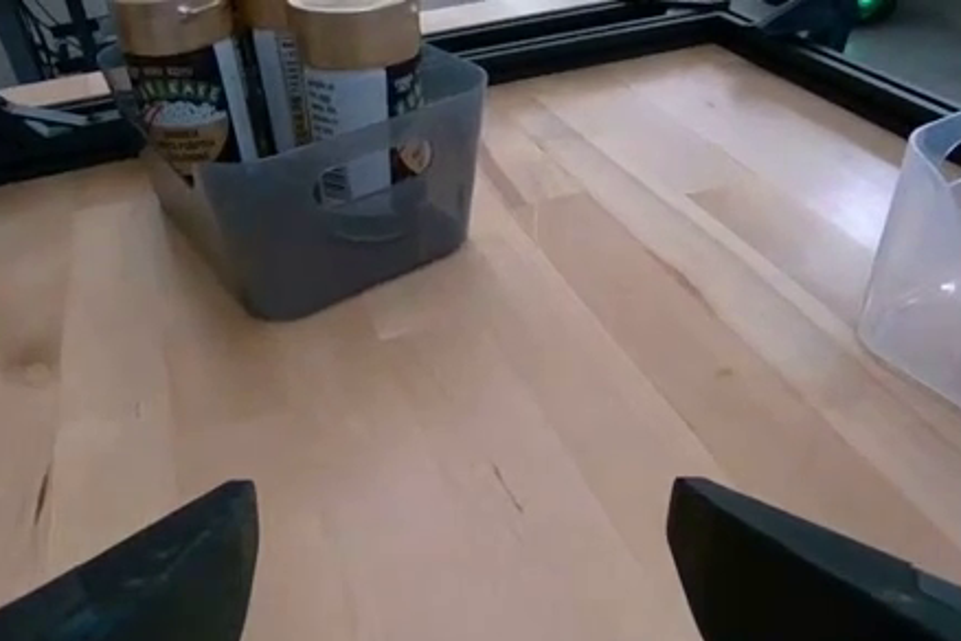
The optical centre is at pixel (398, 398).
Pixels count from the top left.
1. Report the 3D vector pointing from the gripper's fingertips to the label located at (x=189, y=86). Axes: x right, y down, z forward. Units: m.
(-0.110, -0.166, 0.231)
